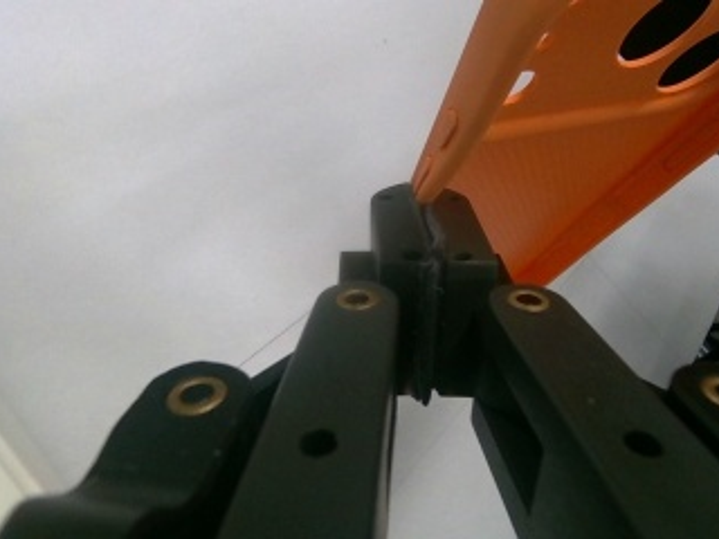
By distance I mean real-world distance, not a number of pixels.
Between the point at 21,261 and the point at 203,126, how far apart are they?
4.43 inches

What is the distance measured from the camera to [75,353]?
0.681ft

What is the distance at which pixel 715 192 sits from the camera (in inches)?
17.48

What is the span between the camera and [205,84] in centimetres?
28.6

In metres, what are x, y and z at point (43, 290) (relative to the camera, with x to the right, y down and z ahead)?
(-0.134, 0.009, 0.213)

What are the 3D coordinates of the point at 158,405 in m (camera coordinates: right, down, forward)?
(-0.025, 0.017, 0.063)

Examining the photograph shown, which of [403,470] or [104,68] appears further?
[104,68]

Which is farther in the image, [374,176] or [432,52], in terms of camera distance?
[432,52]

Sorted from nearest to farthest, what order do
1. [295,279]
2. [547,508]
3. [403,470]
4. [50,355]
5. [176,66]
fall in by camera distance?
[547,508], [50,355], [403,470], [295,279], [176,66]

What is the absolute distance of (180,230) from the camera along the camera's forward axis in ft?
0.805

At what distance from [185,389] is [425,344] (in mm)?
43

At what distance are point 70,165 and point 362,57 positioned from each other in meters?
0.201

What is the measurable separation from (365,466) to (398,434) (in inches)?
7.94

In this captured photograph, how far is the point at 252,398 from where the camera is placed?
2.61 inches

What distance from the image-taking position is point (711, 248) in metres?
0.405

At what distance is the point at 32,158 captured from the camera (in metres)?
0.233

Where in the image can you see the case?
(628, 147)

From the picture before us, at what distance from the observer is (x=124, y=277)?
0.227 m
